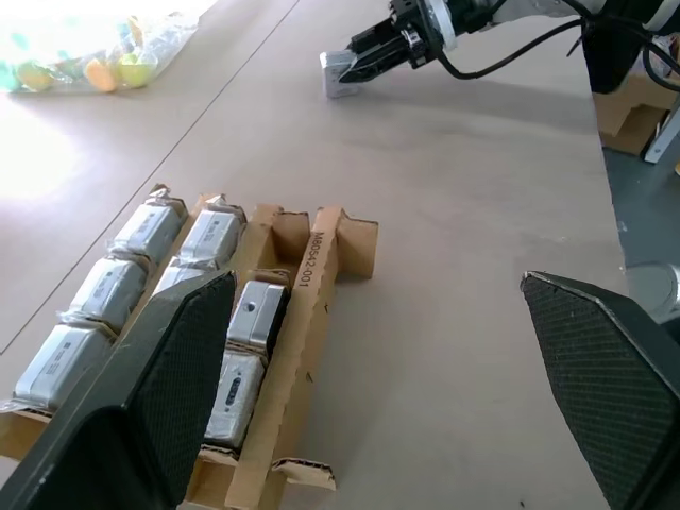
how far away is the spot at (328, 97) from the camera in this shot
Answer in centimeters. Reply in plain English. The camera sees the spot at (328, 97) at a depth of 43.5 cm.
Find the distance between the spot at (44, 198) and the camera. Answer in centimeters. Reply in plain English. The estimated depth of the spot at (44, 198) from the camera is 36.2 cm.
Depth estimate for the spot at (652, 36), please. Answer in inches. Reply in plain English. From where the picture was taken, the spot at (652, 36) is about 13.1 in away.
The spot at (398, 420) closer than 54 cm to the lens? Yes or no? yes
